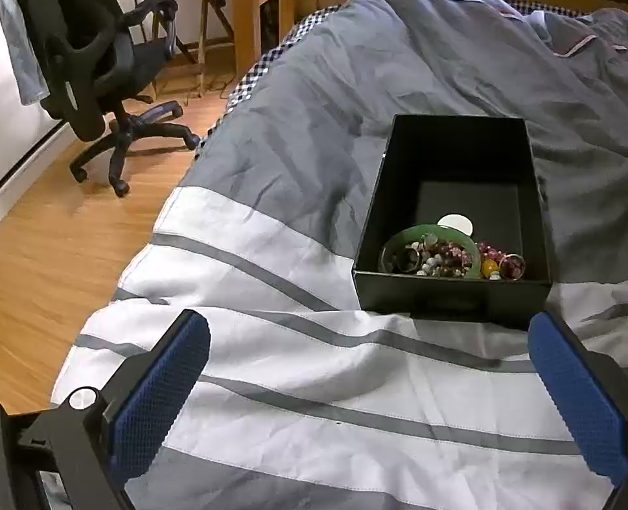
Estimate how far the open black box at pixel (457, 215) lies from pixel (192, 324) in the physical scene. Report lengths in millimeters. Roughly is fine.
Straight line: 268 mm.

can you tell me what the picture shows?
an open gripper is facing a black box of beads and jewelry-like items sitting on a bed with grey and white bedding, with an office chair in the background.

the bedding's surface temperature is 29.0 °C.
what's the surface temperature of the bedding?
29.0 °C

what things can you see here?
a black box holding a green ring, beads and a white disc, a bed with grey and white striped bedding, an office chair and a wooden floor.

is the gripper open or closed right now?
the gripper is open, with its two blue pads wide apart.

